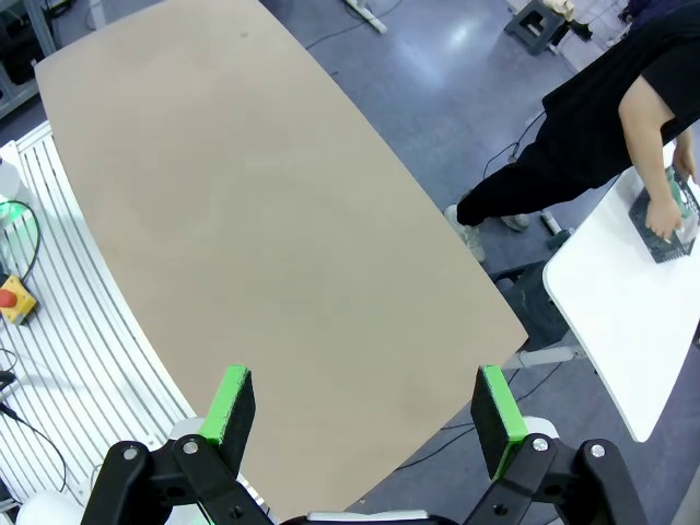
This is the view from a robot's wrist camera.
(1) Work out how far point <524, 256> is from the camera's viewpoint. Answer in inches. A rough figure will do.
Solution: The distance from the camera to point <524, 256> is 76 in.
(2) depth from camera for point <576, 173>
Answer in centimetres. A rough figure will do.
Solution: The distance from the camera to point <576, 173> is 107 cm.
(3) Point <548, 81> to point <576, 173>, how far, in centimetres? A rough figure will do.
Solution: The estimated distance from point <576, 173> to point <548, 81> is 202 cm.
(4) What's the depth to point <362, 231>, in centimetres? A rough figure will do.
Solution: Point <362, 231> sits 74 cm from the camera.
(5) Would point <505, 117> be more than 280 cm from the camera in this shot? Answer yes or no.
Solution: no
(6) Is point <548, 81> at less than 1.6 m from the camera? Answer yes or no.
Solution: no
